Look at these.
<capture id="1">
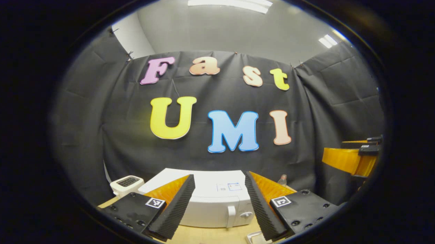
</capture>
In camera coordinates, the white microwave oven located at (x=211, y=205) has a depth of 26.4 centimeters.
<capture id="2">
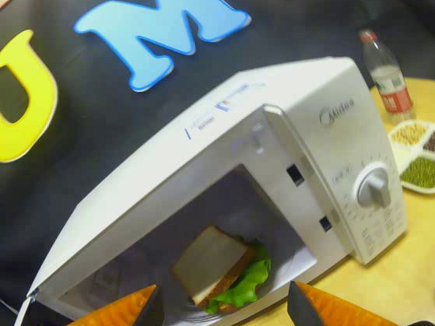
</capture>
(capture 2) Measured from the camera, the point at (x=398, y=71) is 32.8 centimeters away.
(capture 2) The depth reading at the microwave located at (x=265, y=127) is 17.4 centimeters.
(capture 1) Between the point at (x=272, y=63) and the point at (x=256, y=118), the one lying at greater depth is the point at (x=272, y=63).
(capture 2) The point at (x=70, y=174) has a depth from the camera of 52.5 centimeters.
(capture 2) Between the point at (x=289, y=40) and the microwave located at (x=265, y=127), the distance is 52.9 centimeters.
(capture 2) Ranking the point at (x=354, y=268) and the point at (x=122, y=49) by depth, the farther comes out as the point at (x=122, y=49).
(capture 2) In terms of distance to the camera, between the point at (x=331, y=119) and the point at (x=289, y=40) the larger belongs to the point at (x=289, y=40).
